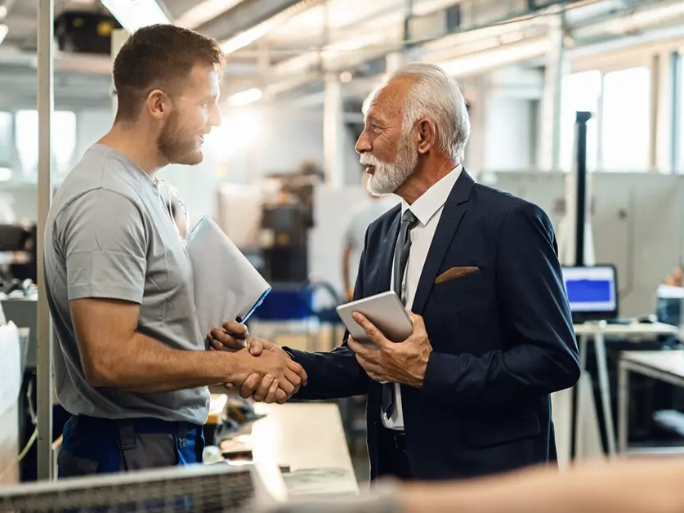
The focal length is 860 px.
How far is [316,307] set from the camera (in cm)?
777

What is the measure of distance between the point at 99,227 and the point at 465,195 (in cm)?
83

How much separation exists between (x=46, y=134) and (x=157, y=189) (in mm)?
594

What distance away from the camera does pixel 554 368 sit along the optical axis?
1.86 metres

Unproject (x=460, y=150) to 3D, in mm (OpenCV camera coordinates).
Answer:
(295, -264, 2139)

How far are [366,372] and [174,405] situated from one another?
0.46 metres

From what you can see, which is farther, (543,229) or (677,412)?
(677,412)

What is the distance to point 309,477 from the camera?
2607 millimetres

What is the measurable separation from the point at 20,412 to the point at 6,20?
25.4 feet

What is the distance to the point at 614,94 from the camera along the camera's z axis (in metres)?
10.3

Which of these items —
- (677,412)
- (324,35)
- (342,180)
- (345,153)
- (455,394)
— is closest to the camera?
(455,394)

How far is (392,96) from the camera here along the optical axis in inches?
83.2

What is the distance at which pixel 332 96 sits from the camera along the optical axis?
424 inches

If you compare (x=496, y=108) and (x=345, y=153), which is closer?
(x=496, y=108)

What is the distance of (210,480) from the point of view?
944 mm

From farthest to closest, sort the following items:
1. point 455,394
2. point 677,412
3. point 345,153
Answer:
1. point 345,153
2. point 677,412
3. point 455,394

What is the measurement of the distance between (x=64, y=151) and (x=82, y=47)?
6799 millimetres

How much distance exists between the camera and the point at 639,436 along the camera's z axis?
19.1 feet

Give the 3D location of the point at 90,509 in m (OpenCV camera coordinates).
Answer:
(-0.26, 0.26, 0.89)

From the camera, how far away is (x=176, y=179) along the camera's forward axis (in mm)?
6033

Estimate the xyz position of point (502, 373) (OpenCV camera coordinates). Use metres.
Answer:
(0.34, 0.25, 1.84)

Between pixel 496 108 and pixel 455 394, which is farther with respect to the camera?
pixel 496 108

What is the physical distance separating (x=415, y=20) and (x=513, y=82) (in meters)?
4.99
